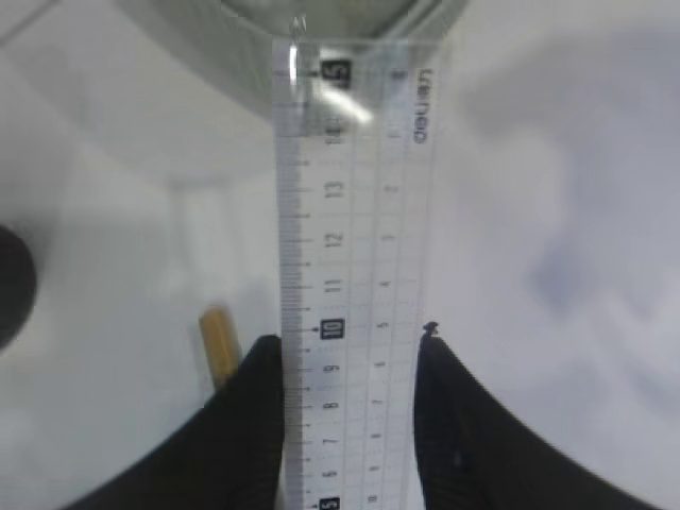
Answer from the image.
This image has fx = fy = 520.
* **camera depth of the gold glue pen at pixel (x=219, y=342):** 10.3in
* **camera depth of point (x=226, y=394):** 3.6in
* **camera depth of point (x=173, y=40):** 12.9in
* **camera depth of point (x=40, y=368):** 10.6in
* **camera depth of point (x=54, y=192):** 11.7in
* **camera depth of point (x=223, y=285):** 11.1in
